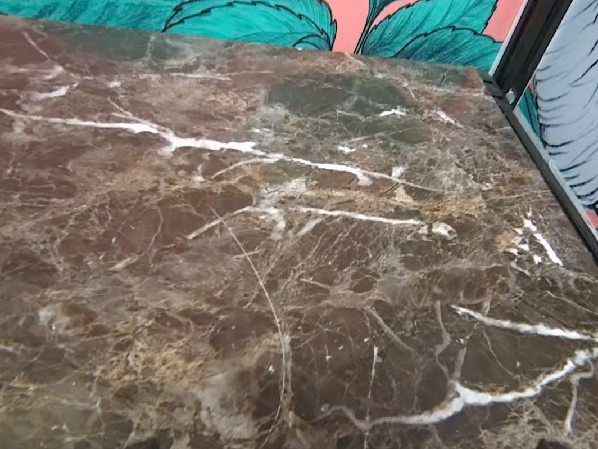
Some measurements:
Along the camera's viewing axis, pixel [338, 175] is 27 cm out.
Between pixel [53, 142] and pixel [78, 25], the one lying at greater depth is pixel [78, 25].
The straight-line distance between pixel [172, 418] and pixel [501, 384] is 16 cm.
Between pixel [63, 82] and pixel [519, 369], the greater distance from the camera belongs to pixel [63, 82].
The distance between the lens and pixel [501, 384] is 18 cm.
